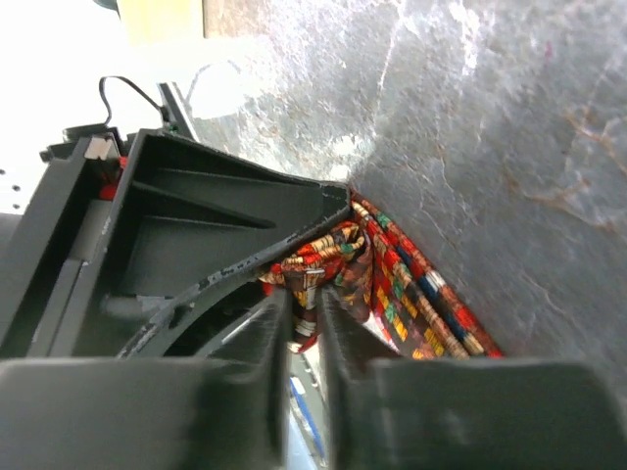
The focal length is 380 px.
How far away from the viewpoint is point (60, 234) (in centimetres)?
11.1

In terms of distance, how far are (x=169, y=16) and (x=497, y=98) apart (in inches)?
9.91

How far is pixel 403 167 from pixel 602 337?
2.75 inches

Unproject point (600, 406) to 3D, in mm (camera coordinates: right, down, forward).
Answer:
(24, 14, 32)

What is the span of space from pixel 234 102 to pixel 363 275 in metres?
0.175

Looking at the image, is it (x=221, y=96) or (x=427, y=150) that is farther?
(x=221, y=96)

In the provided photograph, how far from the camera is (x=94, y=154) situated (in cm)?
12.4

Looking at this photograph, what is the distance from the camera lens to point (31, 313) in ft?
0.326

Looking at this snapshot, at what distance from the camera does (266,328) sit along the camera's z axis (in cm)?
9.5

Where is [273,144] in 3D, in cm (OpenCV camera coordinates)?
(-2.2, -5.3, 22.2)

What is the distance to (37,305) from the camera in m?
0.102

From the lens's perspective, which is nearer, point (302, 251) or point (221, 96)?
point (302, 251)

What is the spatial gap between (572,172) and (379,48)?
0.069 metres

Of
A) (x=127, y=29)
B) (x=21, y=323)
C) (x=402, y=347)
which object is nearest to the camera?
(x=21, y=323)

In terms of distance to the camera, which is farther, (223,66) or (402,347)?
(223,66)

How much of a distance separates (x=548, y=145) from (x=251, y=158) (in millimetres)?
212

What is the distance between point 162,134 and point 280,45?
0.079 meters

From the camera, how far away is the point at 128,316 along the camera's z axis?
10.6 centimetres

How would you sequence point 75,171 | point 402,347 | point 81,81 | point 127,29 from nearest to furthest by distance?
point 75,171, point 402,347, point 127,29, point 81,81

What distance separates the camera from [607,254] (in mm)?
76

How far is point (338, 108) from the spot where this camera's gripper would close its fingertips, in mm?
72

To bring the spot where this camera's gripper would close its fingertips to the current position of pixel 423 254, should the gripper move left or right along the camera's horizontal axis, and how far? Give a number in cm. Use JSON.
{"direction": "right", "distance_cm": 4.0}

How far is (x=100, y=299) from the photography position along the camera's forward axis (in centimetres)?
10.4

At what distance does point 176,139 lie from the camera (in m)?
0.135

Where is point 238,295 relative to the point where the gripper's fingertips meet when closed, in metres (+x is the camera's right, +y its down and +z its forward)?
(-0.027, 0.003, 0.004)

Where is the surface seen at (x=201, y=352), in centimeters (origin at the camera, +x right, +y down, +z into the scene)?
(-4.0, 4.3, 13.9)

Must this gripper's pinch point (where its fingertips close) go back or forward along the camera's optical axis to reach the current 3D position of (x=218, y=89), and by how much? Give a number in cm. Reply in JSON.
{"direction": "forward", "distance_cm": 14.0}
